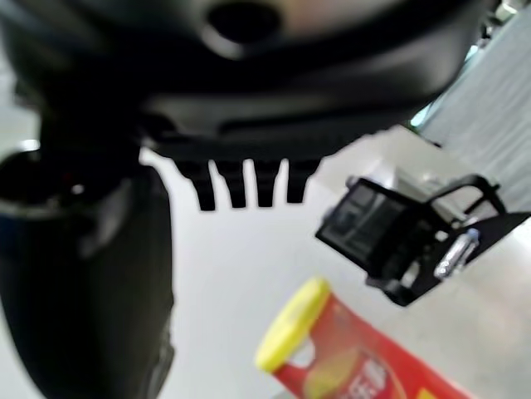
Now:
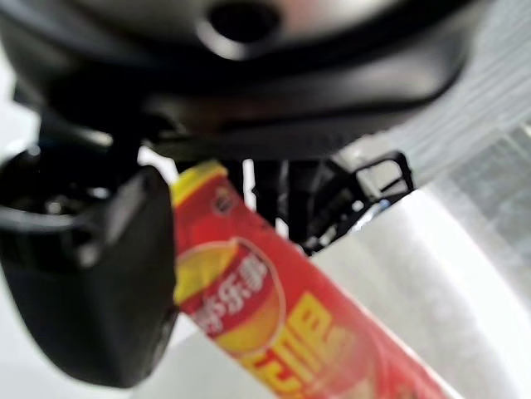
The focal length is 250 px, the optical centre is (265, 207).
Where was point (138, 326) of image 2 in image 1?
on the gripper
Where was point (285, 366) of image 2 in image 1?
out of view
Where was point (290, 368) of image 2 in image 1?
out of view
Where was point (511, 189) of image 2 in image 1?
out of view
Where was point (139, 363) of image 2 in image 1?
on the gripper
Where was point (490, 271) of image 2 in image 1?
out of view
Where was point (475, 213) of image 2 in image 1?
out of view
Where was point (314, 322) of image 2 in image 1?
out of view
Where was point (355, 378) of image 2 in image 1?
out of view
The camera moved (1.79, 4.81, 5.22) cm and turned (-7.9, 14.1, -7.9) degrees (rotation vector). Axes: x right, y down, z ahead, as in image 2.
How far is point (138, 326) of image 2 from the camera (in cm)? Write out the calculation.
In image 1: it moves with the camera, so can't triangulate
Depth by eye ≈ 6.7 cm
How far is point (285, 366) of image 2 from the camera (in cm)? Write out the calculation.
In image 1: out of view, so can't triangulate
Depth by eye ≈ 8.8 cm
